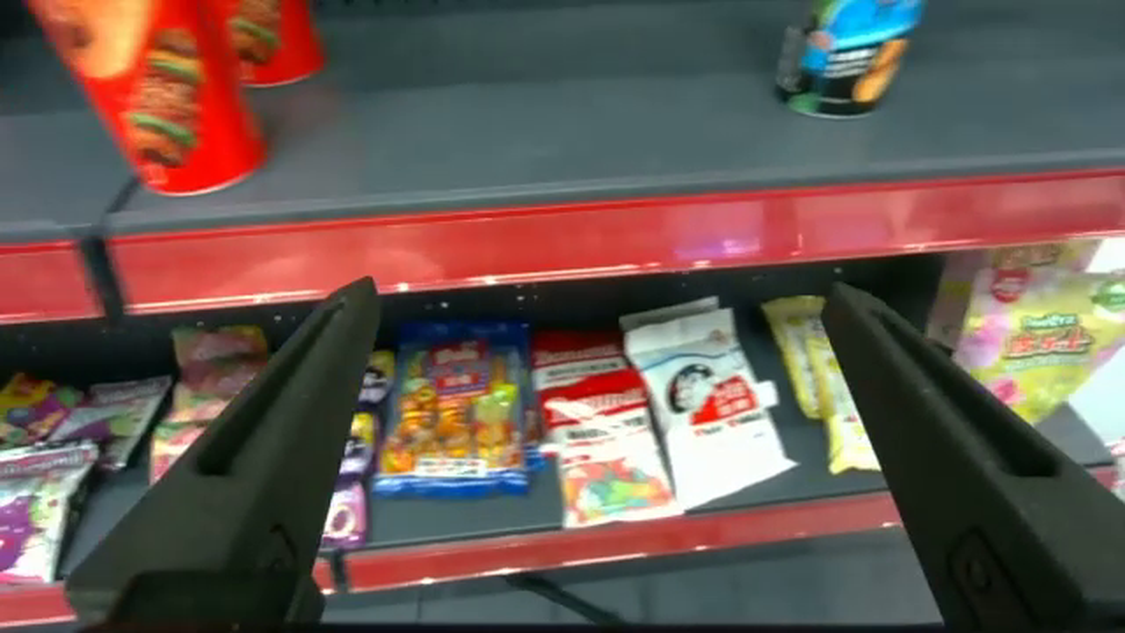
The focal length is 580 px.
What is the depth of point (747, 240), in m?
0.312
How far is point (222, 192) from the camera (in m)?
0.308
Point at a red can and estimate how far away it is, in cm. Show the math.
Location: (143, 50)
Edge pixels: (99, 112), (221, 35)
Apparent span = √((221 - 99)² + (112 - 35)²) = 144 px
Real span ≈ 6.9 cm
Depth = focal length × real span / apparent span = 580 × 6.9 / 144 = 27.8 cm
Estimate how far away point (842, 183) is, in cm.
30.7
